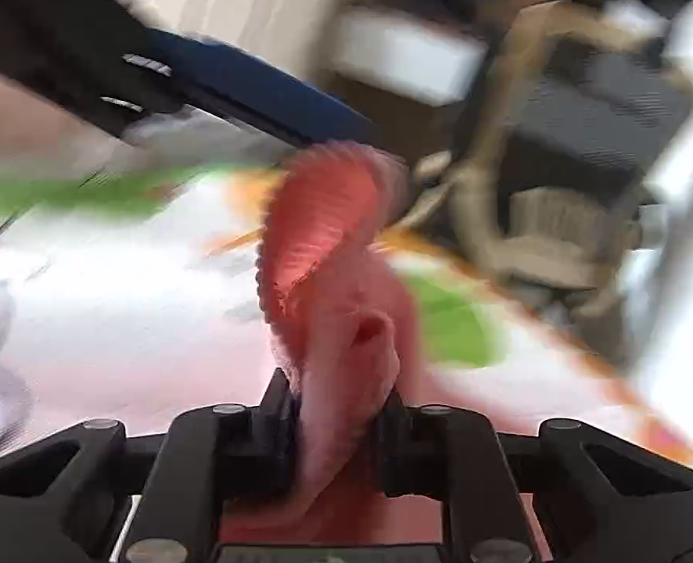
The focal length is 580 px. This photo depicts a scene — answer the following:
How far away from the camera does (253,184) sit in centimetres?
65.5

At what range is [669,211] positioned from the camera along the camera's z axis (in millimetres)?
1176

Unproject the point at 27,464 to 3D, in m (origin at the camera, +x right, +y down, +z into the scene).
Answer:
(-0.046, 0.027, 0.073)

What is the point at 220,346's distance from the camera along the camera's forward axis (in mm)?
329

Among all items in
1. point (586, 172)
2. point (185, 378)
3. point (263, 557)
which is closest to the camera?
point (263, 557)

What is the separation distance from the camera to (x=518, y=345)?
0.478m

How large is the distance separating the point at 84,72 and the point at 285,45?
139.8 centimetres

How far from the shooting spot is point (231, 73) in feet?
0.507

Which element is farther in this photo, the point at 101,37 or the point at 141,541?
the point at 101,37

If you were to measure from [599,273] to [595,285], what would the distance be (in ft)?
0.091

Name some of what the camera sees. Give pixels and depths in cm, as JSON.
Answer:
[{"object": "chair", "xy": [565, 184], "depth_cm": 112.3}]

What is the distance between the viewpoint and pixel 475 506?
0.225ft

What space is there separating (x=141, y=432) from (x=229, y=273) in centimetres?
21.7

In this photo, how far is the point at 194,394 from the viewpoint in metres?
0.280

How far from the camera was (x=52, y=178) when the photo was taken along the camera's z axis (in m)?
0.488

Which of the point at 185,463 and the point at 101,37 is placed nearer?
the point at 185,463

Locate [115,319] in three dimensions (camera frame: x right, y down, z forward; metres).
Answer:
(-0.130, 0.022, 0.313)

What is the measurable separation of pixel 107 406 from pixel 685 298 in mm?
1069
